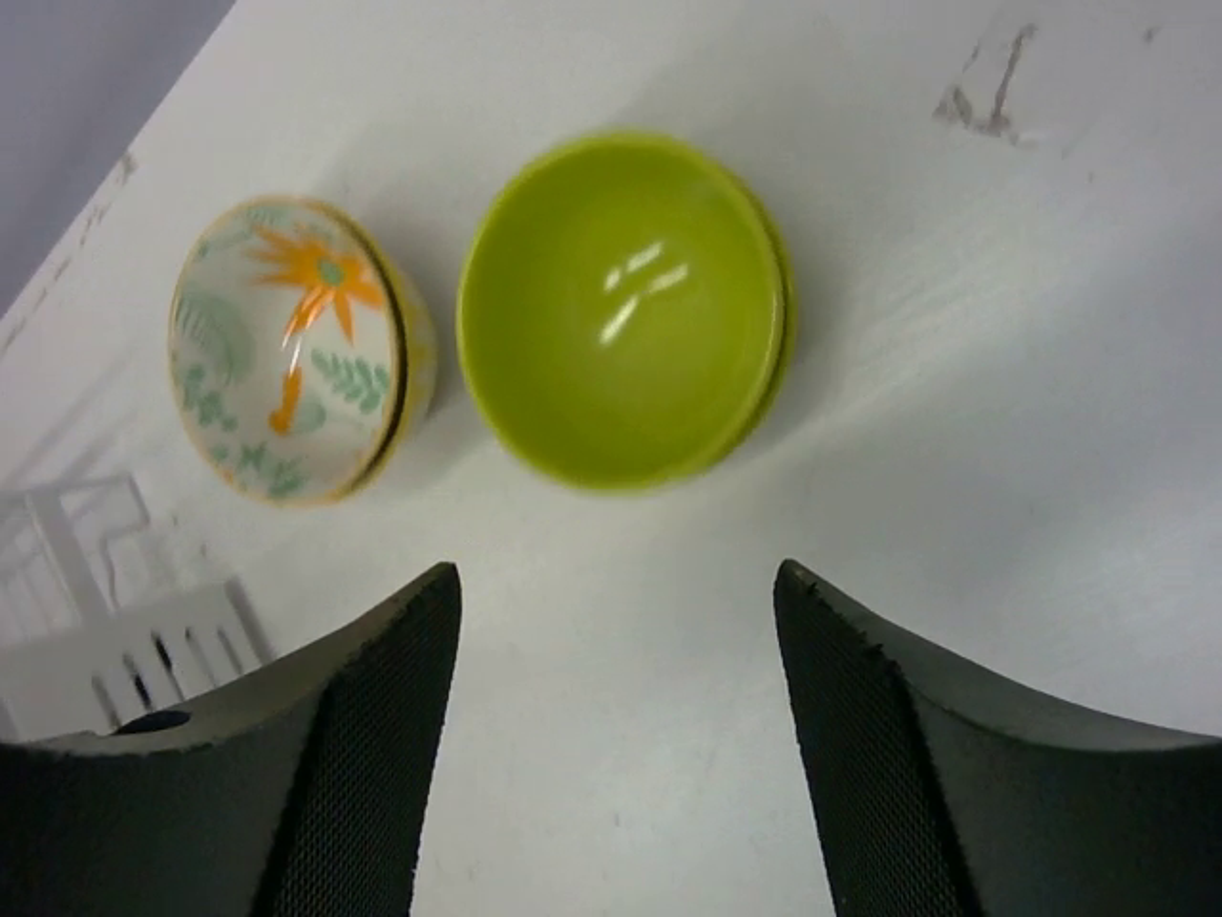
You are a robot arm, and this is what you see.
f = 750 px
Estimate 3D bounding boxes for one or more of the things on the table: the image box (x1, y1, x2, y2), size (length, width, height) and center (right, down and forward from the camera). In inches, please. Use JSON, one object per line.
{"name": "green bowl", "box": [458, 132, 787, 489], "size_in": [4.2, 4.2, 2.6], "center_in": [0.5, -1.9, 10.4]}
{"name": "white floral bowl", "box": [168, 197, 437, 504], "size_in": [4.6, 4.6, 2.5], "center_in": [-4.7, -1.8, 12.9]}

